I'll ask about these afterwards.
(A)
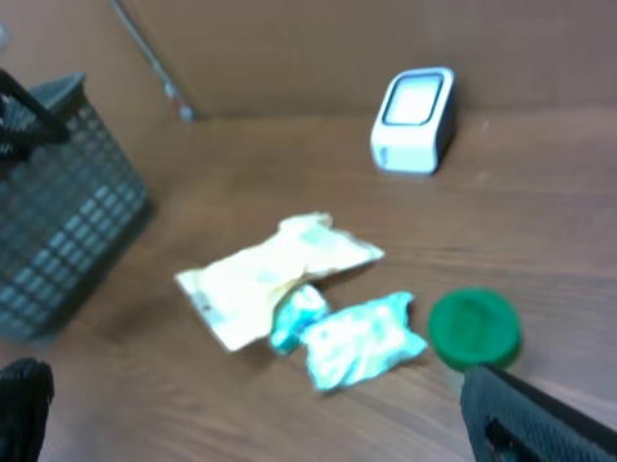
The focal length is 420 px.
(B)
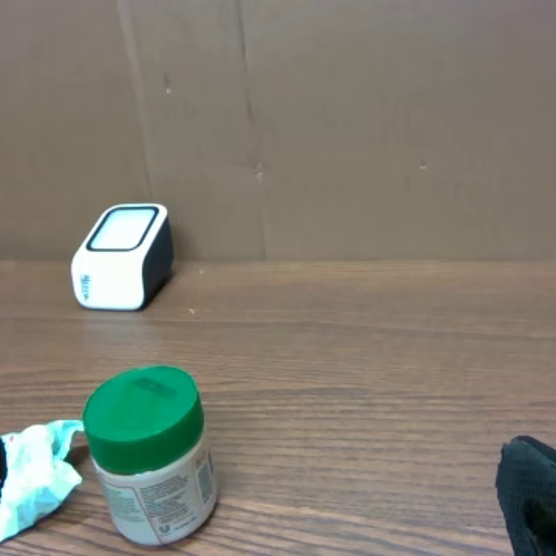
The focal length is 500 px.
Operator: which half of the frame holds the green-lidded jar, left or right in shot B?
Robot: Left.
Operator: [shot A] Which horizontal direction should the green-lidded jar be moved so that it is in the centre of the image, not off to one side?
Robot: Left.
